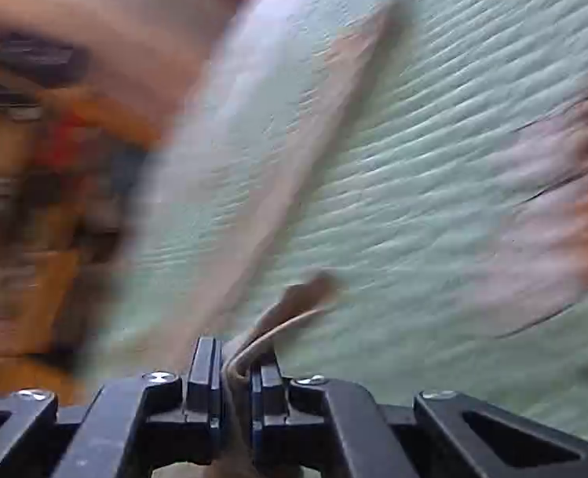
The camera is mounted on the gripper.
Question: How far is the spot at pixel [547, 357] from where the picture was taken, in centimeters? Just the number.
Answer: 19.9

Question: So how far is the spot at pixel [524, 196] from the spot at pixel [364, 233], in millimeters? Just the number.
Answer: 145

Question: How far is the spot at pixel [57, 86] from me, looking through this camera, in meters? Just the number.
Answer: 2.284

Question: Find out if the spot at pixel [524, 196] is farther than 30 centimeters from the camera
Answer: Nope.

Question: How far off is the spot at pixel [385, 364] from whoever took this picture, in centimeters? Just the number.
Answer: 29.3

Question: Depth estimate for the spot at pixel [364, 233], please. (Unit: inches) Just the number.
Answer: 15.0

